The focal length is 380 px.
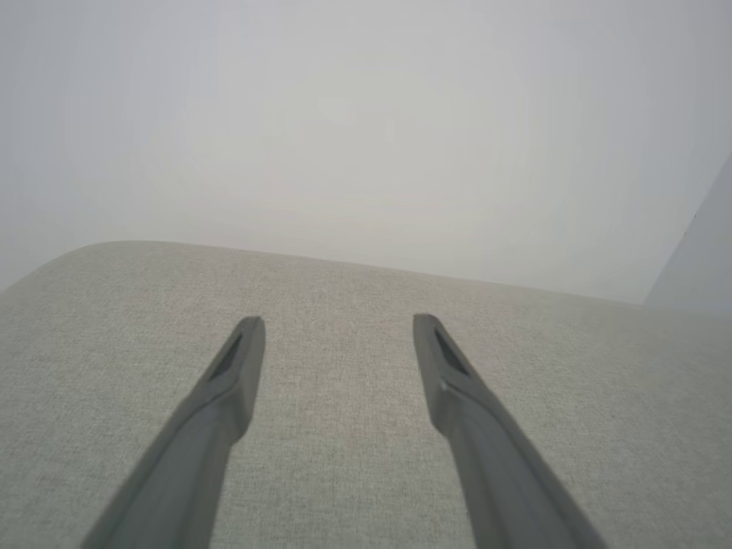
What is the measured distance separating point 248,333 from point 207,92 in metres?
0.57

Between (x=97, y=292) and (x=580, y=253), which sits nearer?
(x=97, y=292)

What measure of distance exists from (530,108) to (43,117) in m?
0.77

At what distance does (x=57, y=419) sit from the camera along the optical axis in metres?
0.23

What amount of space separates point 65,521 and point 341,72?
0.57 metres

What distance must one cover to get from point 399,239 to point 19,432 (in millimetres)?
573

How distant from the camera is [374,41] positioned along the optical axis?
0.52 metres

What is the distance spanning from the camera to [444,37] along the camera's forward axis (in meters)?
0.52

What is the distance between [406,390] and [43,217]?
72.3cm

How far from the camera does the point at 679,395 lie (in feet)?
1.16

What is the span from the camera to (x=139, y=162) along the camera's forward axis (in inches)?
23.15

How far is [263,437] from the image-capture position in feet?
0.79

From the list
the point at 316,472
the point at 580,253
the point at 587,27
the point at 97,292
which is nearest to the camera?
the point at 316,472

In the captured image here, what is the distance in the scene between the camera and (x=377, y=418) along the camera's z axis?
26.9cm

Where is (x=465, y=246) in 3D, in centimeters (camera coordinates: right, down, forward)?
(18.7, -5.3, 70.8)

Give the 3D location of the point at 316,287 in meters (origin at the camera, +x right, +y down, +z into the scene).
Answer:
(-0.057, 0.014, 0.427)

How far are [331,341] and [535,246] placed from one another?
0.54 metres

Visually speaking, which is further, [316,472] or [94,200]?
[94,200]

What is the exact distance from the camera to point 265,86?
0.54m

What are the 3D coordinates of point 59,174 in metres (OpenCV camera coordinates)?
(-0.521, -0.169, 0.588)

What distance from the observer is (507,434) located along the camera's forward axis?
2.68 inches

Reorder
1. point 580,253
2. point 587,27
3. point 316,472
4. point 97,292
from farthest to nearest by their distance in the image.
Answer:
1. point 580,253
2. point 587,27
3. point 97,292
4. point 316,472

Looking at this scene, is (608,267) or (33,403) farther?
(608,267)
